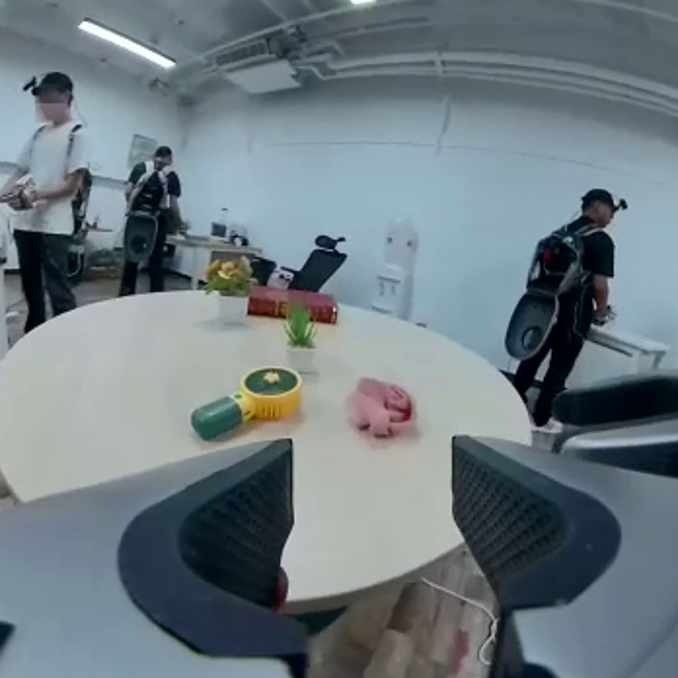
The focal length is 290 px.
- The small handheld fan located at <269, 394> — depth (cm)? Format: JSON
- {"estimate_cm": 33.9}
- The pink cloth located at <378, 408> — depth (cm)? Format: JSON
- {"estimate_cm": 35.4}
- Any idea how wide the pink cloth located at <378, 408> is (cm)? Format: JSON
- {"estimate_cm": 8.7}
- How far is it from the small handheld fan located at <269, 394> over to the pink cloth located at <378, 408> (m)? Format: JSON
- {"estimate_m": 0.135}
